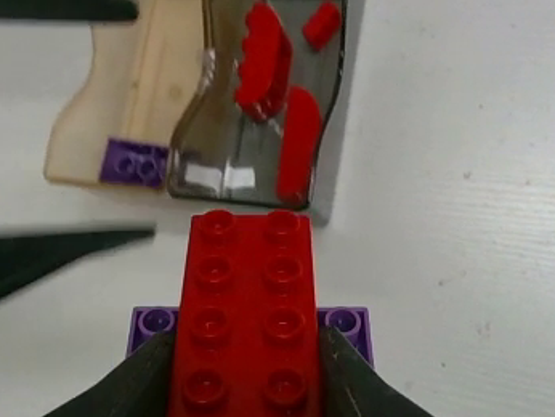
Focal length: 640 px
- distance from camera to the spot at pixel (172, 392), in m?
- 0.125 meters.
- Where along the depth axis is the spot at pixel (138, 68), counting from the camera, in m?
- 0.438 meters.
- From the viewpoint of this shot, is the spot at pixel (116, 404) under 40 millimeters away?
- Nope.
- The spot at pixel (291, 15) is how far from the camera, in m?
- 0.412 meters.
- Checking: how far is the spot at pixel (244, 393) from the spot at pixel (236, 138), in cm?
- 28.9 centimeters.
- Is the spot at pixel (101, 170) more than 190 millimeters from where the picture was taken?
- Yep.
